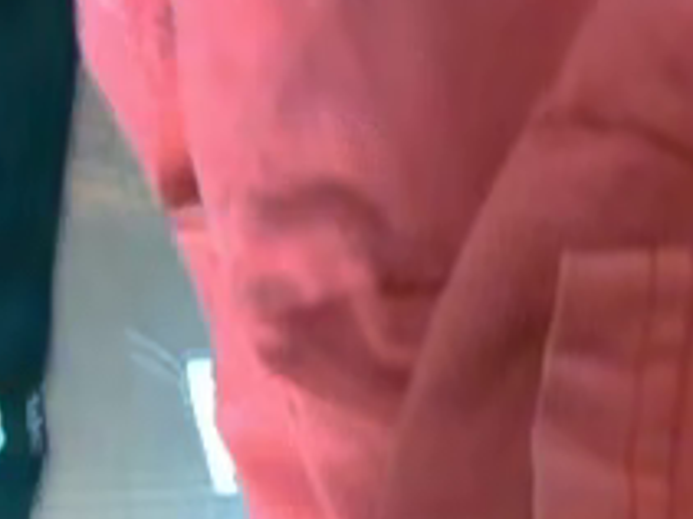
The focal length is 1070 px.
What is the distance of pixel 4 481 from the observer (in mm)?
291

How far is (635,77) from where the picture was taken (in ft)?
0.68

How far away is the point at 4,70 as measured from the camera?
268mm

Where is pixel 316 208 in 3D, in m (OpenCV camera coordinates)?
(-0.005, -0.010, 0.231)

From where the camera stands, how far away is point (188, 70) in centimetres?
24.3

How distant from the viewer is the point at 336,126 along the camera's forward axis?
231 mm

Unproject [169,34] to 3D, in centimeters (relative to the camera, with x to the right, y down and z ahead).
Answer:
(-3.6, -4.8, 25.4)

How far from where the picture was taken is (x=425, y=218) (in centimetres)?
22.7

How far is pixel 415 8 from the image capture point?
0.23 m

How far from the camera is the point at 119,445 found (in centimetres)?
29.4

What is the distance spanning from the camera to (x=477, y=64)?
0.740ft

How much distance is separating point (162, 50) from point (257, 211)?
46mm

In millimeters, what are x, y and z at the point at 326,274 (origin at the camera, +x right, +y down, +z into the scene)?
(-3, 3, 230)
